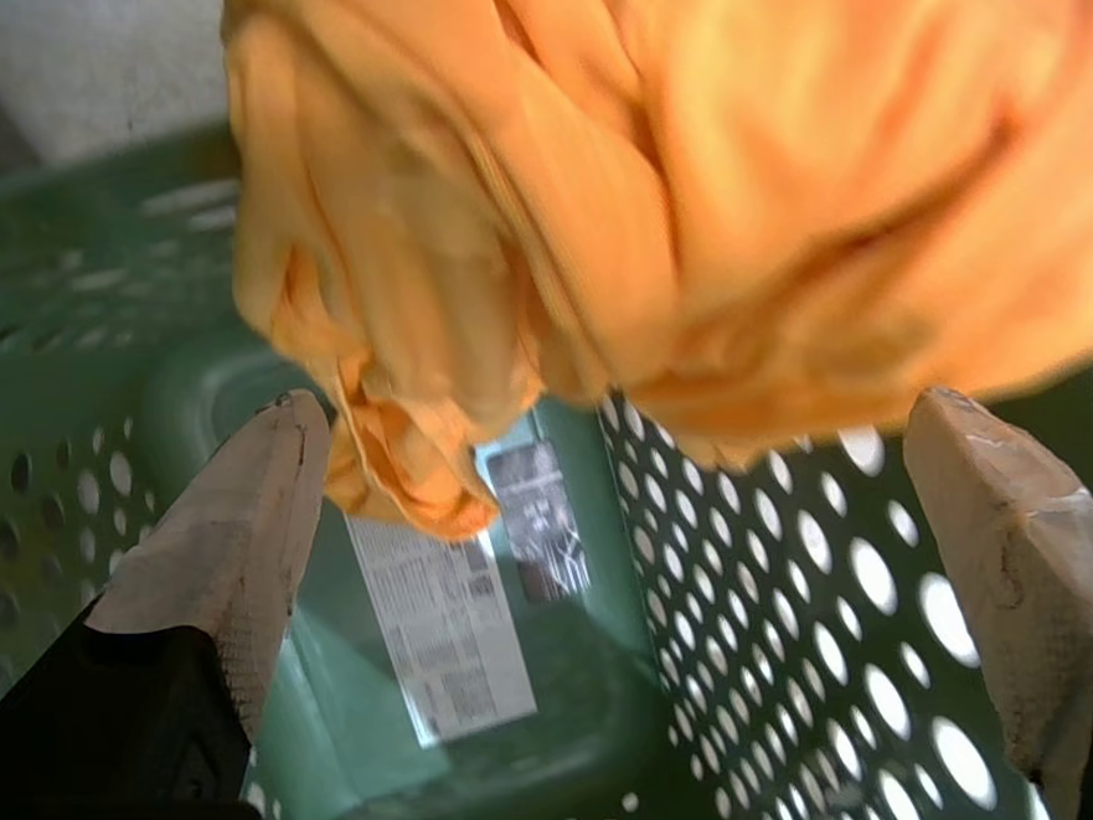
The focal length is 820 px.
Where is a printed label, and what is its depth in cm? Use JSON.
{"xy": [436, 591], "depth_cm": 49.0}
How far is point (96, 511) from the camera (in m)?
0.351
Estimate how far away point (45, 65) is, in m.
0.400
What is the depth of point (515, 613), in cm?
50.3
